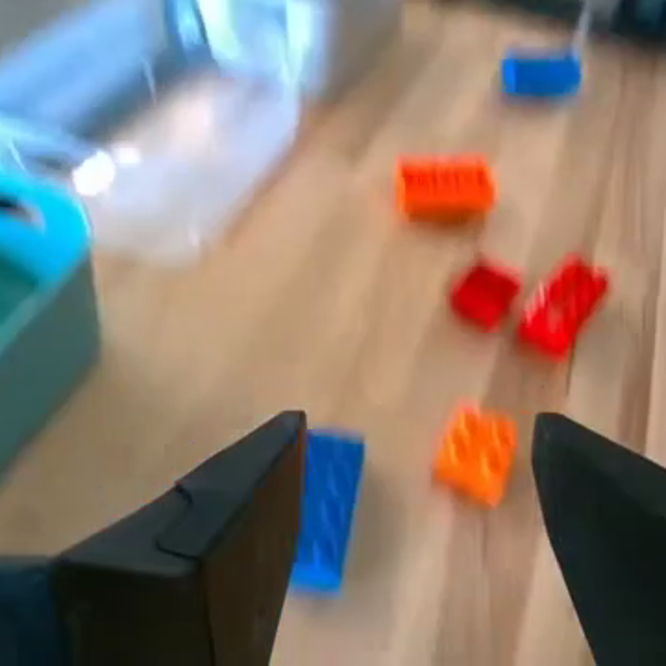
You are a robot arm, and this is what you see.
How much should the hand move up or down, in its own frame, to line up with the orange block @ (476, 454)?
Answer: It's 9.0 cm down in the gripper's frame.
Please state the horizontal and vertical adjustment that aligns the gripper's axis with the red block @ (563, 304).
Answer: The gripper should go 9.6 cm right and 4.3 cm down.
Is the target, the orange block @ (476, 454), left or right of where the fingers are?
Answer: For the orange block @ (476, 454), it's right.
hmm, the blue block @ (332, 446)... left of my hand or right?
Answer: Left, judging by the image.
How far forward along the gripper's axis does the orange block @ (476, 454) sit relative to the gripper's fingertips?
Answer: It's 14.7 cm.
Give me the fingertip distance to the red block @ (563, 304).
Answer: It's 25.6 cm.
